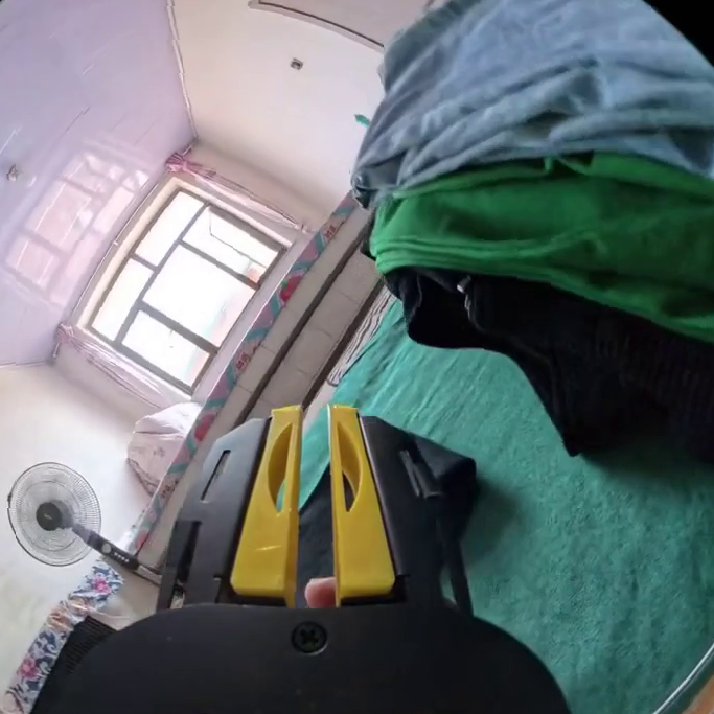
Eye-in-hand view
<question>Quick one: the point at column 95, row 267 or the point at column 224, row 550, which is farther out from the camera?</question>
<answer>The point at column 95, row 267 is more distant.</answer>
<question>How far is it from the point at column 163, row 347 over to the point at column 140, row 213?</question>
<answer>That's roughly 1.67 m.</answer>
<question>At what distance from the camera does the point at column 401, row 529 appear?</question>
<answer>That's 0.06 m.</answer>
